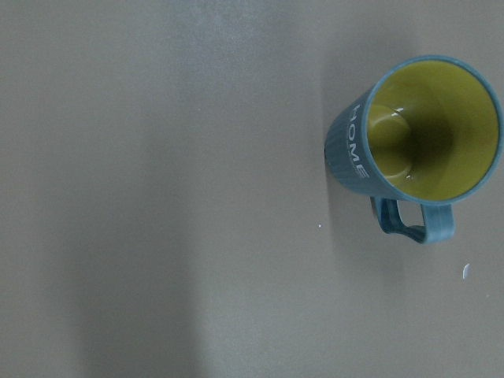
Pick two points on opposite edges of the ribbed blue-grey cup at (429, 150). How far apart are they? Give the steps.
Actual size ~ 8.2 cm
Opposite edges: (371, 87), (470, 194)
Size in pixels = sqrt((470 - 371)**2 + (194 - 87)**2) = 146 px
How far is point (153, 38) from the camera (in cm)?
29.0
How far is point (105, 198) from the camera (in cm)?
28.9
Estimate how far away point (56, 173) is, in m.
0.287
